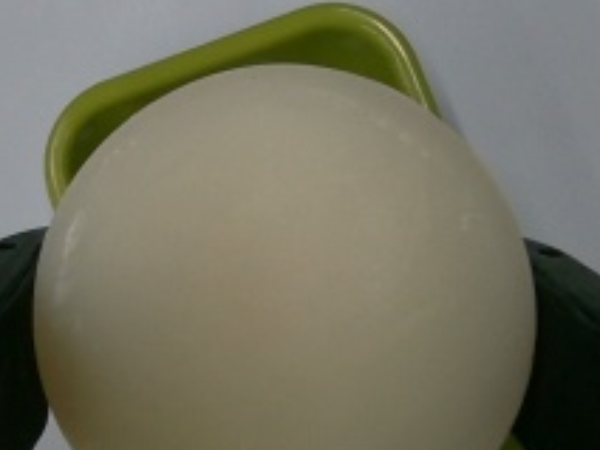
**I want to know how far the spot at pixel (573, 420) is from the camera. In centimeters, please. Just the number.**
8.1

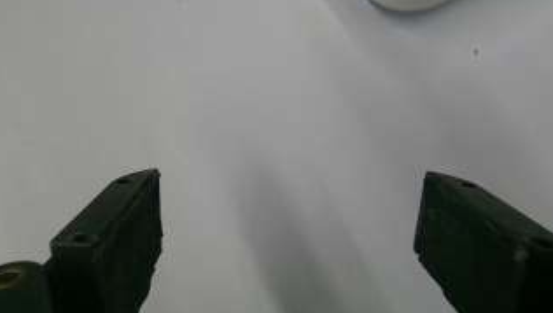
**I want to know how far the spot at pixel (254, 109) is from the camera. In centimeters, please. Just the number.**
16.5

